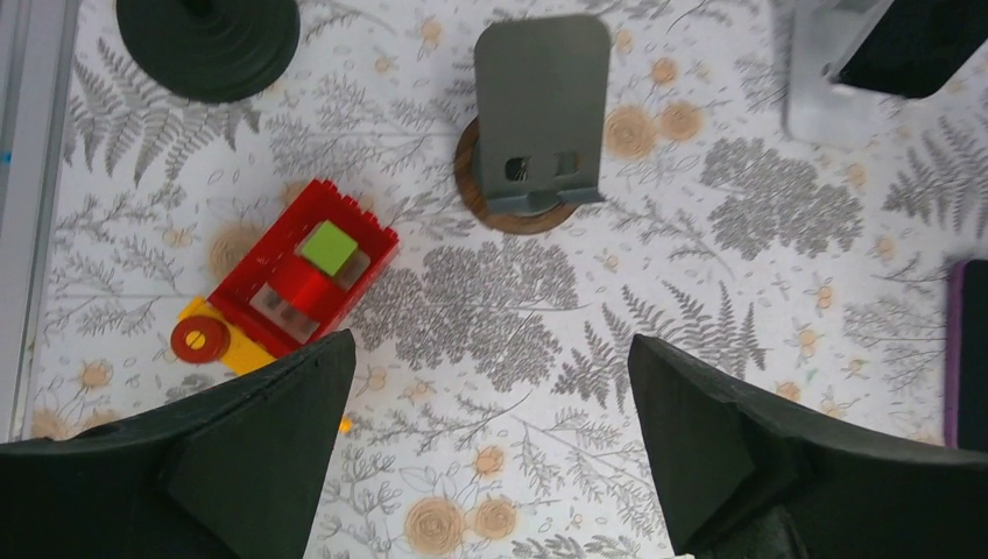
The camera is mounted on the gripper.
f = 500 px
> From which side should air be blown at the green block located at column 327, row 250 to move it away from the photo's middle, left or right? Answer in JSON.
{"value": "right"}
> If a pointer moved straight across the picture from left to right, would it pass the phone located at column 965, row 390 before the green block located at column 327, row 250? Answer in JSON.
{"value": "no"}
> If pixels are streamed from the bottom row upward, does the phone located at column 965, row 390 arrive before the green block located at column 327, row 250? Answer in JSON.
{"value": "yes"}
